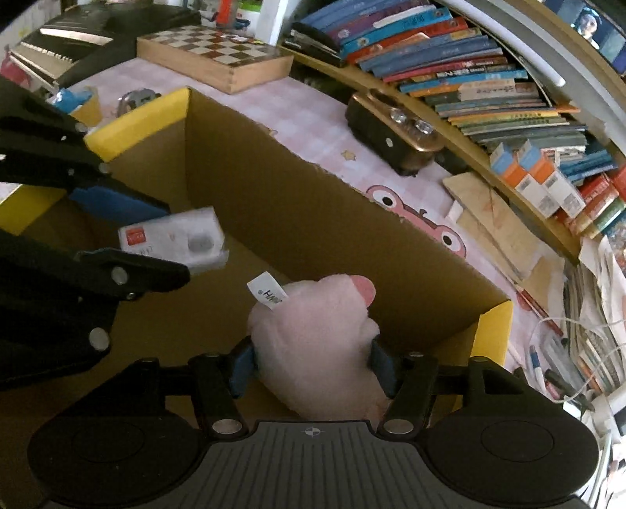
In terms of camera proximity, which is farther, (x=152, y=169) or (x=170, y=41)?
(x=170, y=41)

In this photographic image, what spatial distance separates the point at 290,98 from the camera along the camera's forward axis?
15.15 inches

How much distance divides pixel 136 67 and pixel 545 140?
2.337 ft

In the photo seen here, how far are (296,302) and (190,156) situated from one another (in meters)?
0.142

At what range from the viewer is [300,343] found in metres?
0.118

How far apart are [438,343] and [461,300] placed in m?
0.040

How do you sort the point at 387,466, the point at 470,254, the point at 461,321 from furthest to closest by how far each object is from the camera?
the point at 470,254 → the point at 461,321 → the point at 387,466

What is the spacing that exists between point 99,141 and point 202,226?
79mm

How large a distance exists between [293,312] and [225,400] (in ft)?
0.193

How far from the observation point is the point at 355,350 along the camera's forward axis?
0.120m

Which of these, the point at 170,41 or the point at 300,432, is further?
the point at 170,41

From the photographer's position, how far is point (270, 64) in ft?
1.198

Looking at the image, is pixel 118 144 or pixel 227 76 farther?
pixel 227 76

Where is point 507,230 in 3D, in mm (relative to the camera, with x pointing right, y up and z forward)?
(281, 59, 358)

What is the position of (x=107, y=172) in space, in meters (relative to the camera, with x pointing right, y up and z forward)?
(-0.091, 0.043, 0.099)

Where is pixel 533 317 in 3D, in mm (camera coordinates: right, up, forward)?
(283, -60, 297)

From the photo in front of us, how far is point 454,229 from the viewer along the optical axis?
0.332 meters

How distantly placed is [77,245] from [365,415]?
0.629 feet

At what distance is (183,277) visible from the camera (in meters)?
0.123

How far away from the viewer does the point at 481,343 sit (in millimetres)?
128

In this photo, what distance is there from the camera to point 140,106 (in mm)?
127

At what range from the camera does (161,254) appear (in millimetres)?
124

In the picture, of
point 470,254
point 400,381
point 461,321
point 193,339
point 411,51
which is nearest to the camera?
point 400,381
